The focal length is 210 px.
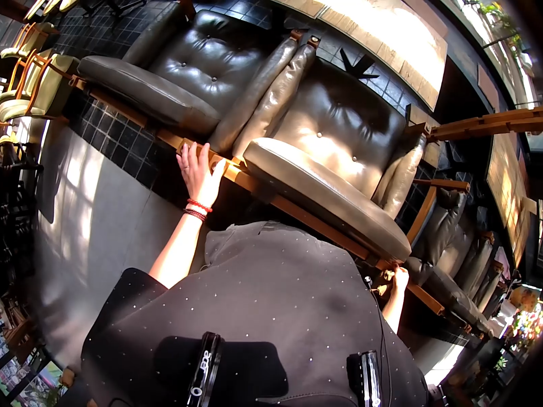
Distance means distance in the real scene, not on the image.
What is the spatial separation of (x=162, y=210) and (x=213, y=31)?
3.850 feet

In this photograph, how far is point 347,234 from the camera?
52.4 cm

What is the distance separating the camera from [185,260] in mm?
383

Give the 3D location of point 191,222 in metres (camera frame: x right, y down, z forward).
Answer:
(-0.165, 0.040, 0.408)

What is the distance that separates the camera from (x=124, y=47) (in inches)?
43.98

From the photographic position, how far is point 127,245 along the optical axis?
130.6 cm

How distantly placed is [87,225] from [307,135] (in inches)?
69.49

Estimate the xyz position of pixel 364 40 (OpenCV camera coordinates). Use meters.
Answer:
(0.397, -0.643, 0.583)

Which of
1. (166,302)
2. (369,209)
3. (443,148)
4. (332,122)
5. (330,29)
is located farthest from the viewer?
(443,148)

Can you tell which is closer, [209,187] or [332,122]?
[209,187]

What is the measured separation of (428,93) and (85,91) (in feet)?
4.484

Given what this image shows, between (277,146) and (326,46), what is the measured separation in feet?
4.509

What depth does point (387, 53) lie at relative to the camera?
60.1 centimetres

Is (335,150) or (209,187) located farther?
(335,150)

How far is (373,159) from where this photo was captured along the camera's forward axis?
909 millimetres

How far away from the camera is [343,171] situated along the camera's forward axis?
889 mm

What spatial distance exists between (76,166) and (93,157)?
0.230 m

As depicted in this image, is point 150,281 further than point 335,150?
No

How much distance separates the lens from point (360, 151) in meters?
0.891

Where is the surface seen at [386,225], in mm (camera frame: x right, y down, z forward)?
(314, 58, 503)

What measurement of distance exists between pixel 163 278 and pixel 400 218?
1.667m

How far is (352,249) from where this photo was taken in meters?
0.549

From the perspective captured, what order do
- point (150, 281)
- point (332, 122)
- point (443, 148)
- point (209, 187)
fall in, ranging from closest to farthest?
point (150, 281)
point (209, 187)
point (332, 122)
point (443, 148)
